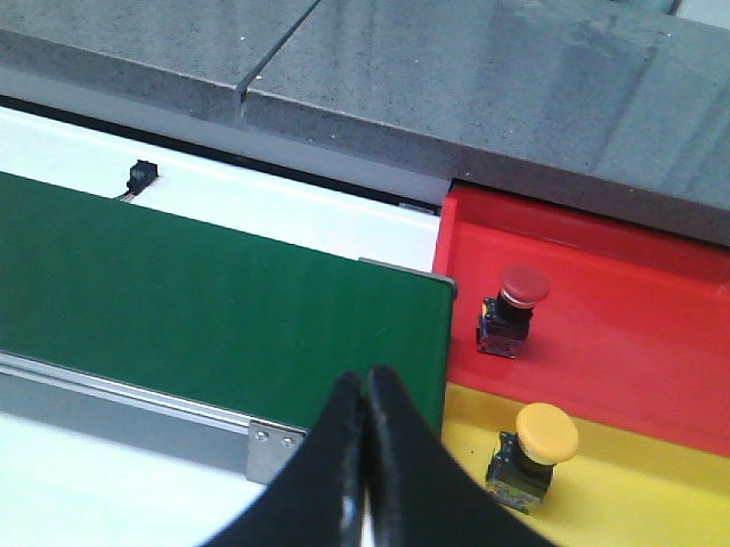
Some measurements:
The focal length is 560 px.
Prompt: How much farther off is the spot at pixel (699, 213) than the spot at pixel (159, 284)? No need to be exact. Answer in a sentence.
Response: Taking the spot at pixel (159, 284) as the reference, the spot at pixel (699, 213) is farther away by 152 mm.

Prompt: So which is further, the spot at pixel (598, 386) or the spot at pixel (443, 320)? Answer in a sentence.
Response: Checking the spot at pixel (598, 386) against the spot at pixel (443, 320), the farther from the camera turns out to be the spot at pixel (598, 386).

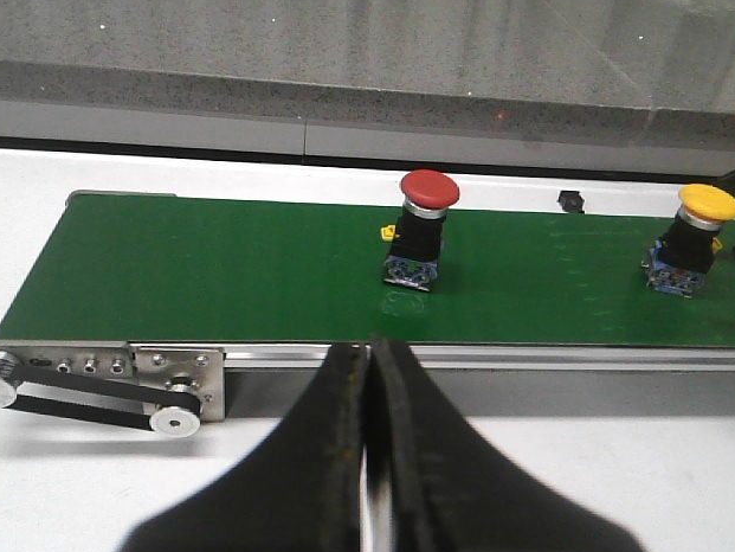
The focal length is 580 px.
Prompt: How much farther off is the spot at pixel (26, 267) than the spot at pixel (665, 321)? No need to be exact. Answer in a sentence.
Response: Taking the spot at pixel (665, 321) as the reference, the spot at pixel (26, 267) is farther away by 78 mm.

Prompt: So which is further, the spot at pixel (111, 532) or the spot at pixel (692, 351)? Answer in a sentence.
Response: Checking the spot at pixel (111, 532) against the spot at pixel (692, 351), the farther from the camera turns out to be the spot at pixel (692, 351).

